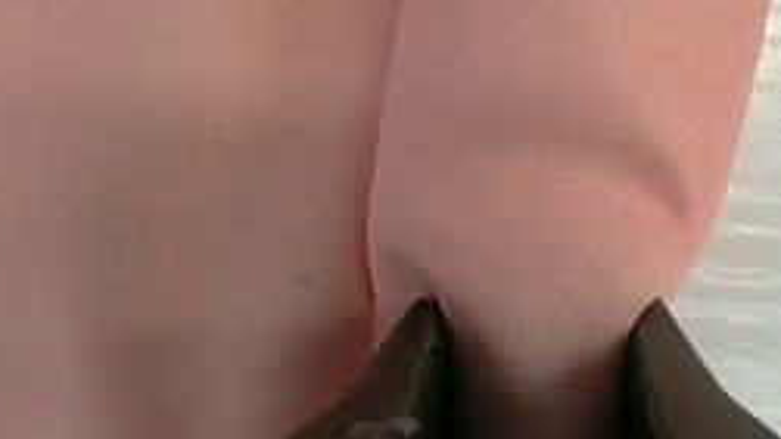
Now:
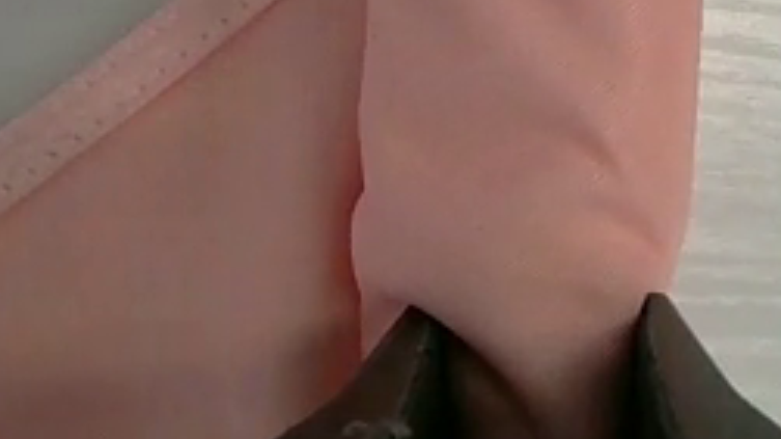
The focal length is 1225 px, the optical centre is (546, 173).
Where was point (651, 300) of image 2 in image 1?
on the gripper
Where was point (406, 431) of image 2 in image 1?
on the gripper
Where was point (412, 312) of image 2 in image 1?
on the gripper
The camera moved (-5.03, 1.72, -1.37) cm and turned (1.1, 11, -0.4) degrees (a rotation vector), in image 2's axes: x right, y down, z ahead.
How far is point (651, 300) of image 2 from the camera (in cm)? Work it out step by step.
Match in image 1: it moves with the camera, so can't triangulate
Estimated depth ≈ 14.3 cm
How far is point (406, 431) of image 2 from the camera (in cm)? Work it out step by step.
Match in image 1: it moves with the camera, so can't triangulate
Estimated depth ≈ 10.3 cm
